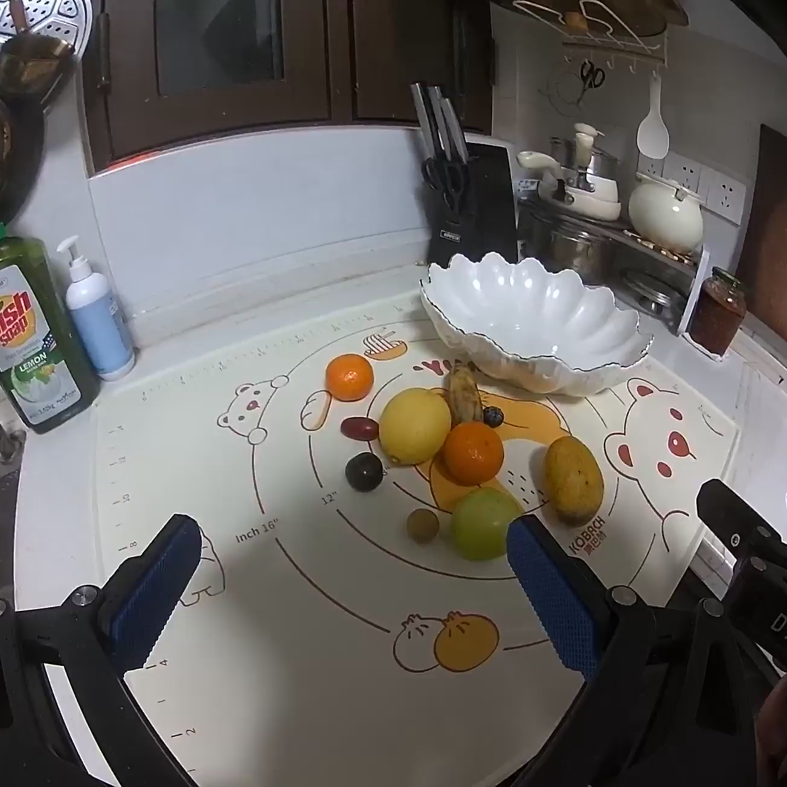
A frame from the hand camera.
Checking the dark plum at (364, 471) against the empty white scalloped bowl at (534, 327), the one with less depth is the dark plum.
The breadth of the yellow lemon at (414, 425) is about 5.5 cm.
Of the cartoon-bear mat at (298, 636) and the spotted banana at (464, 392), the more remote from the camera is the spotted banana.
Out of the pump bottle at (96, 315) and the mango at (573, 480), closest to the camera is the mango.
